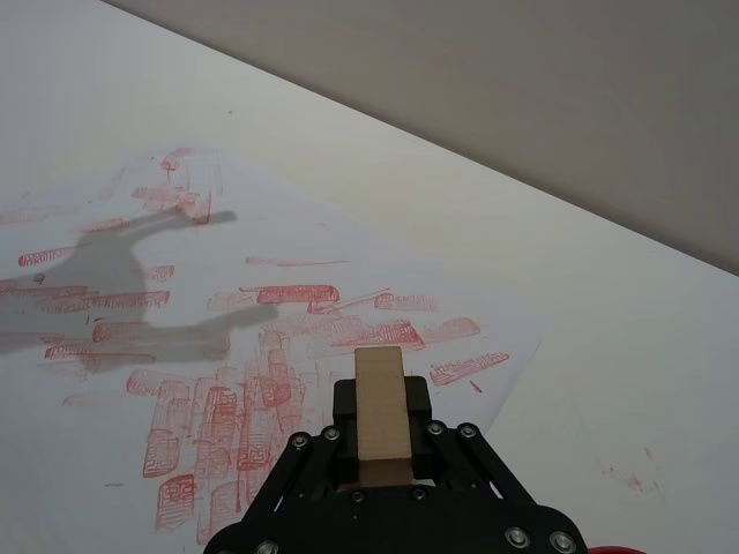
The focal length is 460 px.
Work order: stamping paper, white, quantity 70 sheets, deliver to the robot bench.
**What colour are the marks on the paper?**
The marks on the paper are red.

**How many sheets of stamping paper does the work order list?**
70 sheets

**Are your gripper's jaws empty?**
No, they are holding a block.

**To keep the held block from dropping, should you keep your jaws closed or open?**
Closed

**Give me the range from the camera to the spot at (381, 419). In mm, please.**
147mm

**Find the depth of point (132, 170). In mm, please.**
307mm

